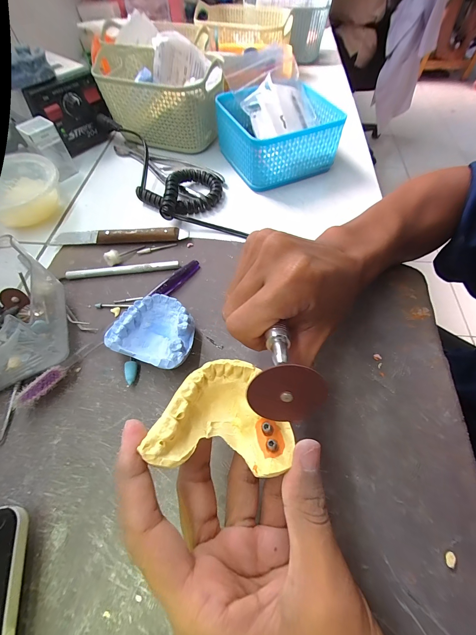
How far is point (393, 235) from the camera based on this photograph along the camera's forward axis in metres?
0.22

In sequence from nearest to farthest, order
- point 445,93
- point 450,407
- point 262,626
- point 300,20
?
1. point 262,626
2. point 450,407
3. point 300,20
4. point 445,93

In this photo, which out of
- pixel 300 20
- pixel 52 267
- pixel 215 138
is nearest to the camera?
pixel 52 267

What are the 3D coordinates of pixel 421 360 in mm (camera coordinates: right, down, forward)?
(154, 37, 223)

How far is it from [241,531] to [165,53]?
0.56 meters

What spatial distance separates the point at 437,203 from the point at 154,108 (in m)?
0.35

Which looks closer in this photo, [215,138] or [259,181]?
[259,181]

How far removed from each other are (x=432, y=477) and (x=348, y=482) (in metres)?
0.06

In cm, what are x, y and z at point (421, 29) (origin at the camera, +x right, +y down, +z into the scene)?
(77.2, -121.1, 111.7)

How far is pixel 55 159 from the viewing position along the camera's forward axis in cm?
37.6

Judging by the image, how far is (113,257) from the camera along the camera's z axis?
0.28 meters

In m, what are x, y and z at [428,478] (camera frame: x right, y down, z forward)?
(0.130, 0.110, 0.182)

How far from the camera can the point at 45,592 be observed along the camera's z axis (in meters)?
0.16

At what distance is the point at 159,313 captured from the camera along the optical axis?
23.4 cm

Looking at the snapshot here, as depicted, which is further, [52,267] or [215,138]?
[215,138]

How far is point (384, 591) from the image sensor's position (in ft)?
0.50

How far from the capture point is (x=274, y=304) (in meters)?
0.14

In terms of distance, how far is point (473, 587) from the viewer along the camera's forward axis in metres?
0.15

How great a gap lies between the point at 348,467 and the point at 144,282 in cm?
23.9

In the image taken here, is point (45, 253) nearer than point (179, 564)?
No

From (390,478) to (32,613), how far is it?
0.758 ft

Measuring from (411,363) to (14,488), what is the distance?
313 mm

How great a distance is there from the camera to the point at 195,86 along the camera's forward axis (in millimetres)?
319
